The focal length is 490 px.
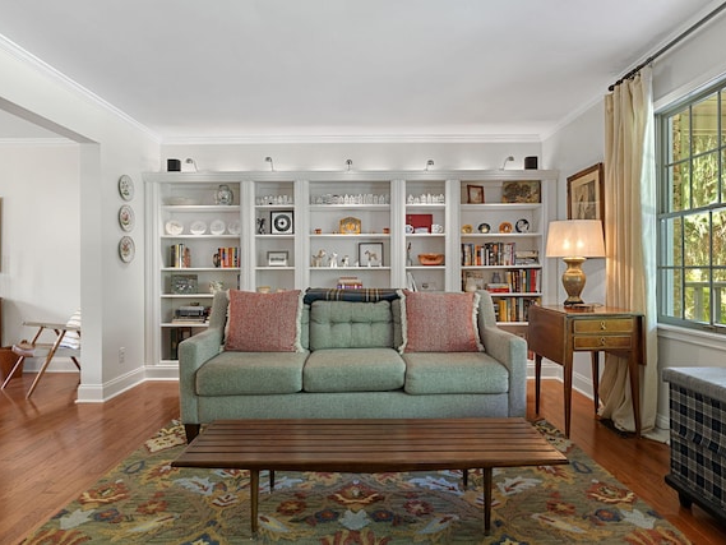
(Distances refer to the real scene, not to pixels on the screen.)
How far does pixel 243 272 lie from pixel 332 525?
3.25 metres

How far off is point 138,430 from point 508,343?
8.32ft

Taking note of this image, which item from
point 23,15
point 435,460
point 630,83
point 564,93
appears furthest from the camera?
point 564,93

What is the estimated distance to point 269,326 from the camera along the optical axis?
11.1 ft

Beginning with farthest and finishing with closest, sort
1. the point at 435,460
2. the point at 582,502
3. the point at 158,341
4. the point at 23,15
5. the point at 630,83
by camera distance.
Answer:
the point at 158,341 → the point at 630,83 → the point at 23,15 → the point at 582,502 → the point at 435,460

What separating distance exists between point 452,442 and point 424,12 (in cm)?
226

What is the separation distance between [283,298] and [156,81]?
194 centimetres

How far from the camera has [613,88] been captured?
3542mm

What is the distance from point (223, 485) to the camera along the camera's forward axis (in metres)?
2.44

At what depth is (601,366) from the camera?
157 inches

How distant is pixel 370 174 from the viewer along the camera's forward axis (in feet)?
16.1

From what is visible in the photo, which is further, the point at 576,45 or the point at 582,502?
the point at 576,45

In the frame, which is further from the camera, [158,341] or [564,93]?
[158,341]

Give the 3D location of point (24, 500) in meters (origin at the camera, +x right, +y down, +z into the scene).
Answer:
(-1.61, 1.09, 2.32)

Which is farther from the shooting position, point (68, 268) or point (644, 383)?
point (68, 268)

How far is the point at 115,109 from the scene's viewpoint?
432cm

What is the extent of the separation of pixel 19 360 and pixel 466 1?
4.95 m

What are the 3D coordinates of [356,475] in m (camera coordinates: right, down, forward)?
(-0.03, 1.06, 2.55)

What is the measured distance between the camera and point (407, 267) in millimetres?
4997

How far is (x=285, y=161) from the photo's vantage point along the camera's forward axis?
5241mm

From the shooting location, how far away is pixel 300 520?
6.88 feet

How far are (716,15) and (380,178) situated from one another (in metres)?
2.89

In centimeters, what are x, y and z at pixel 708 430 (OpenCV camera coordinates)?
(138, 63, 195)
